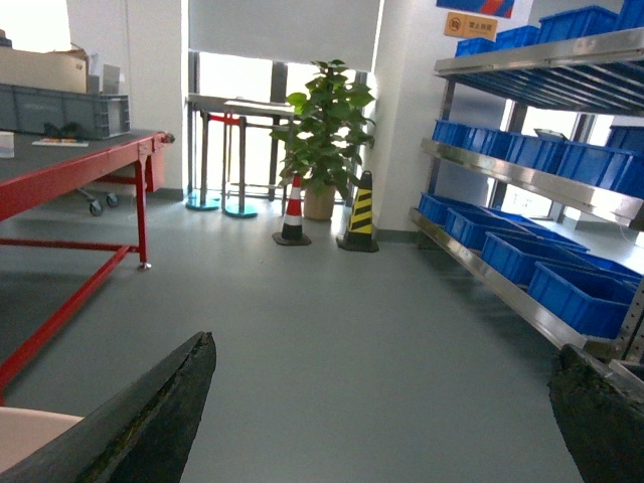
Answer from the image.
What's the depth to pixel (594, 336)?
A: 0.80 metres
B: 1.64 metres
B
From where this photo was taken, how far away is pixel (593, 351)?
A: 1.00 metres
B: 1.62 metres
B
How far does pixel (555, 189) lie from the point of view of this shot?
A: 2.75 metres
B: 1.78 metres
B
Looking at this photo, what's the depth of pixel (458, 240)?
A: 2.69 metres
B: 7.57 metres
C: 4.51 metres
A
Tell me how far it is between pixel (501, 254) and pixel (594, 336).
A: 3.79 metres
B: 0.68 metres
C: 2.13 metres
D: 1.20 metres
B
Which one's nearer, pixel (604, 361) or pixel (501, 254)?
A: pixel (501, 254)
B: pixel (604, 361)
B
